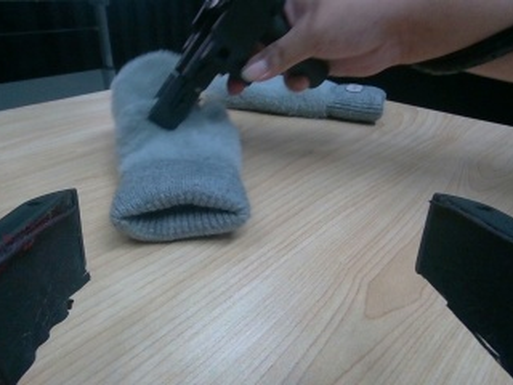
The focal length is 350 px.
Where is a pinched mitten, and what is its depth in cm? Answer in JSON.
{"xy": [181, 199], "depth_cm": 20.2}
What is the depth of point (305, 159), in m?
0.316
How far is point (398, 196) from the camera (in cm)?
26.0
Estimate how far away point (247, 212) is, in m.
0.210
